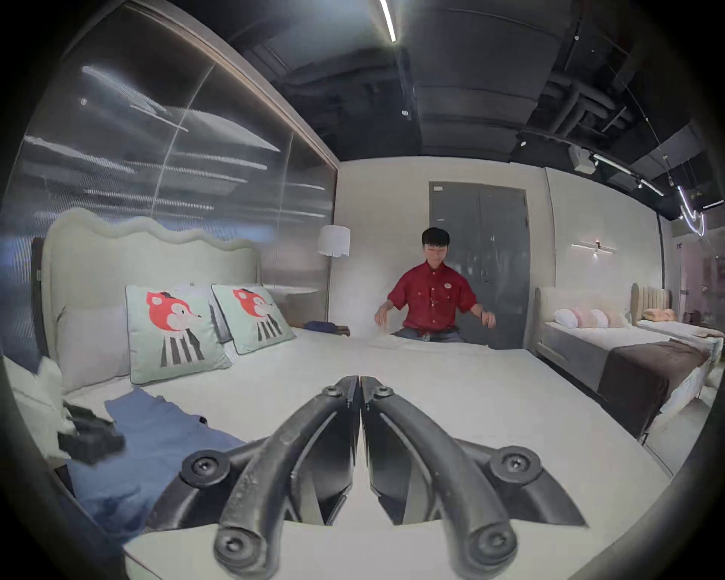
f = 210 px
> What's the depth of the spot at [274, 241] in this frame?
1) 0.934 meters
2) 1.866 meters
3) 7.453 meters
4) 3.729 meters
2
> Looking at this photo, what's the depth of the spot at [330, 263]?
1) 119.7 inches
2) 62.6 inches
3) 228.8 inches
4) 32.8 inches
1
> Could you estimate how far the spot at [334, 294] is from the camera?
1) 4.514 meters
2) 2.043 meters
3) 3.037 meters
3
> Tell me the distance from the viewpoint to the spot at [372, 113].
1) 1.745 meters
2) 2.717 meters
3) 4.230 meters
2
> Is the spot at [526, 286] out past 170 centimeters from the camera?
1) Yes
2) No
1
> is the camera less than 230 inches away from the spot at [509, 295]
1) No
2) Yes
2
